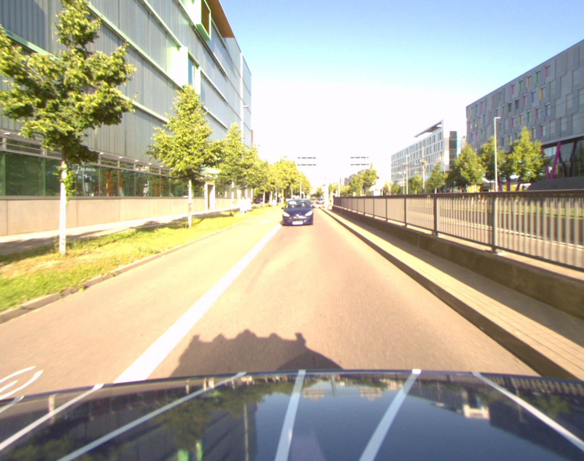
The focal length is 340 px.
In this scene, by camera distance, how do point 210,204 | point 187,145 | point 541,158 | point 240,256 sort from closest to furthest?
point 240,256, point 187,145, point 210,204, point 541,158

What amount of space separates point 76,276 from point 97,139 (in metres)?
13.0

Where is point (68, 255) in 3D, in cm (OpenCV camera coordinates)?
(-612, 65, 956)

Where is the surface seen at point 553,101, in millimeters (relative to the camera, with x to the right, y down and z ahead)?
(49507, -24342, 60668)

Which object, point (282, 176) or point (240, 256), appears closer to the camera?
point (240, 256)

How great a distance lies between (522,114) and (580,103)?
643 inches

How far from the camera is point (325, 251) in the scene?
10.4 metres

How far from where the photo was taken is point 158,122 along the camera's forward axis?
2479cm

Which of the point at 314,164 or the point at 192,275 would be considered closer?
the point at 192,275

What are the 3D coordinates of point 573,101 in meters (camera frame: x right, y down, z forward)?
(49.32, -22.55, 55.96)

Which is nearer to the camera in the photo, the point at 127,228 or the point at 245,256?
the point at 245,256

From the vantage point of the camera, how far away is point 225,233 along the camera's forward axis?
16.5 m

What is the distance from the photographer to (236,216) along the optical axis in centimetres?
2720

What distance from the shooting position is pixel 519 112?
70664 millimetres

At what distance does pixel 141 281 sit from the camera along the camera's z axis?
24.3 ft

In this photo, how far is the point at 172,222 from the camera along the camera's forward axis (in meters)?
21.1

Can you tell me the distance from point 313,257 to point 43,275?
20.3ft

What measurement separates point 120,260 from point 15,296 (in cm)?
323

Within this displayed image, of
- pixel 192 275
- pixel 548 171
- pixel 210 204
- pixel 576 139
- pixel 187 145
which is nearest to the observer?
pixel 192 275

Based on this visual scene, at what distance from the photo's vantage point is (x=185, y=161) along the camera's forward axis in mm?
15254

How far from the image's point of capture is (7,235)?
41.6 ft

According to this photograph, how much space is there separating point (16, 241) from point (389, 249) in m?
12.5

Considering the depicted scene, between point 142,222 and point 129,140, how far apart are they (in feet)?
17.2
